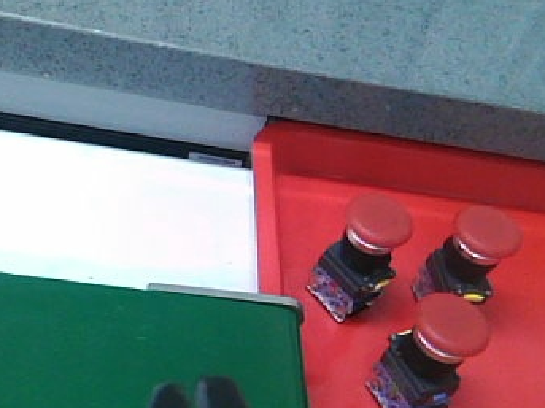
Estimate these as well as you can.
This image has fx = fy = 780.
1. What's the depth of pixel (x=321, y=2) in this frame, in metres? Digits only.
0.554
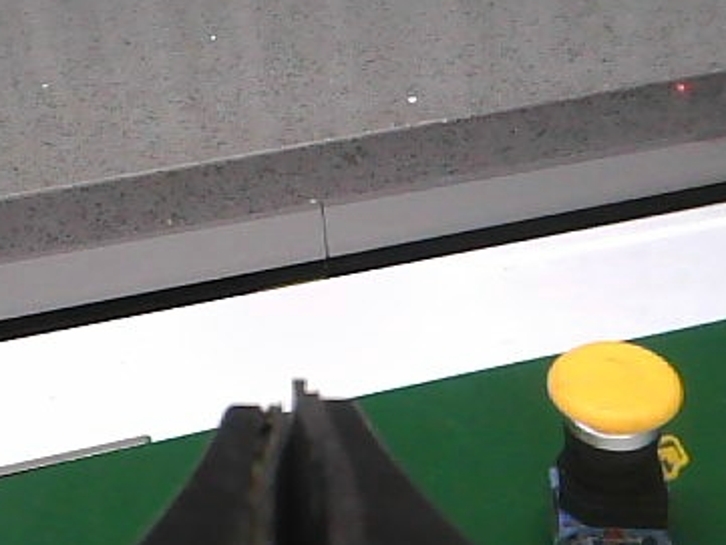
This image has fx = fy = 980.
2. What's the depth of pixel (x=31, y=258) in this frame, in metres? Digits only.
0.564
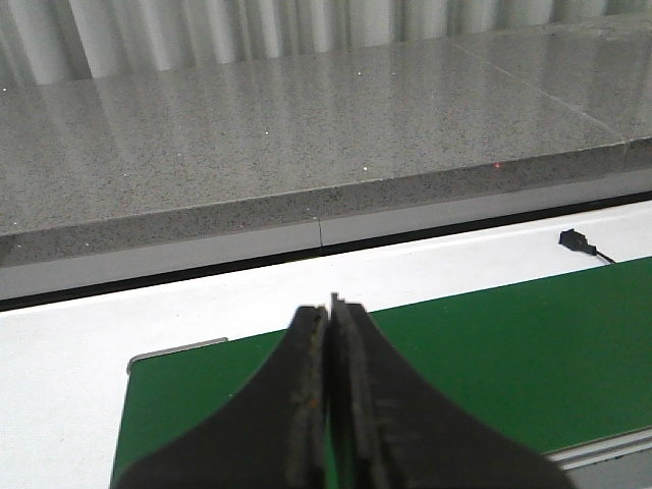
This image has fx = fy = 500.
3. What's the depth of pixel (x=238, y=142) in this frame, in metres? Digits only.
0.690
